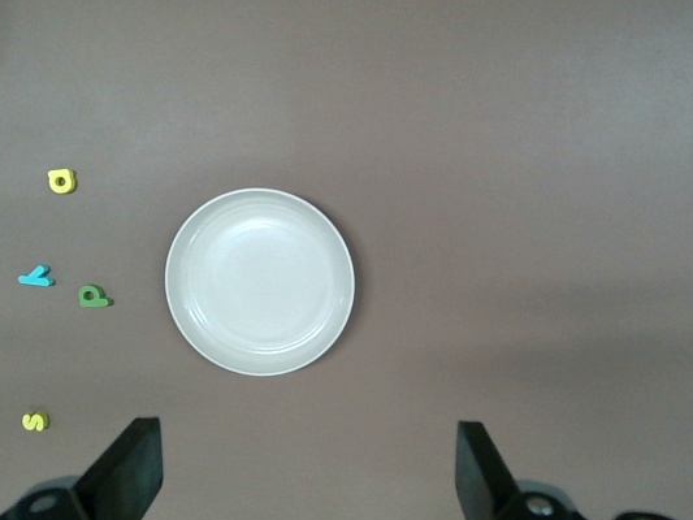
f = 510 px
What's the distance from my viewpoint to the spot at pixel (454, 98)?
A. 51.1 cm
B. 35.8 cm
A
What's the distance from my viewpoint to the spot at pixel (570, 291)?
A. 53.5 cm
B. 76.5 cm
A
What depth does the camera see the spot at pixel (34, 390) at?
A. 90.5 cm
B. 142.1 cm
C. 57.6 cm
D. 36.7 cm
C
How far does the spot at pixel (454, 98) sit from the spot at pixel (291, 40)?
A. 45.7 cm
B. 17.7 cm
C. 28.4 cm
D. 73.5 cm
B
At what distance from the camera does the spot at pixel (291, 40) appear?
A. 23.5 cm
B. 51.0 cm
B
